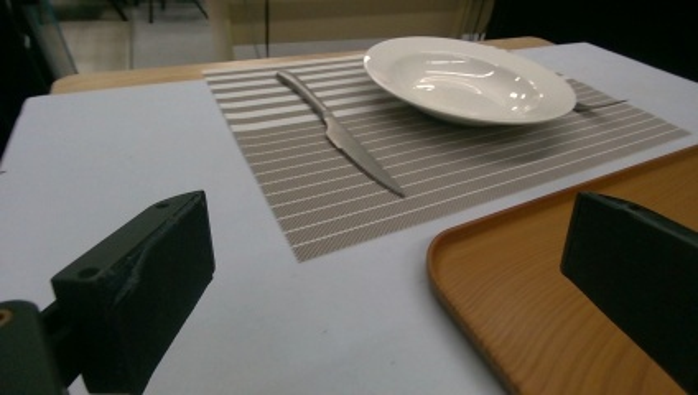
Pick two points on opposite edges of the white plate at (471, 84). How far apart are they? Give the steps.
Physical size ≈ 20.2 cm
Opposite edges: (365, 62), (573, 104)
Apparent size = √((573 − 365)² + (104 − 62)²) = 212 px
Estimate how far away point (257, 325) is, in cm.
17.8
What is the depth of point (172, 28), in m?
2.55
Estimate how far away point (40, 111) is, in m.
0.31
